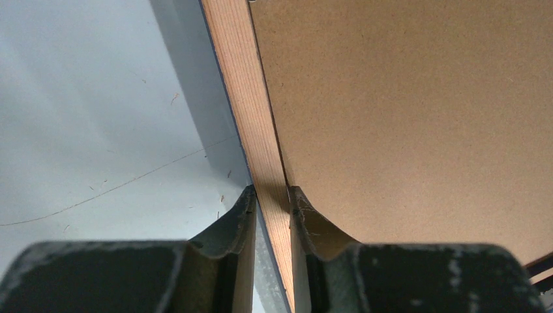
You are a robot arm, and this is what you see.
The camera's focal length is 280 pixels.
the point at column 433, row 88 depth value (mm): 155
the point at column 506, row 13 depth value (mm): 147
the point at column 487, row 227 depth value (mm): 235
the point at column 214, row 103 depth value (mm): 128
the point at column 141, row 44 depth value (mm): 109
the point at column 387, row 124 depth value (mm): 158
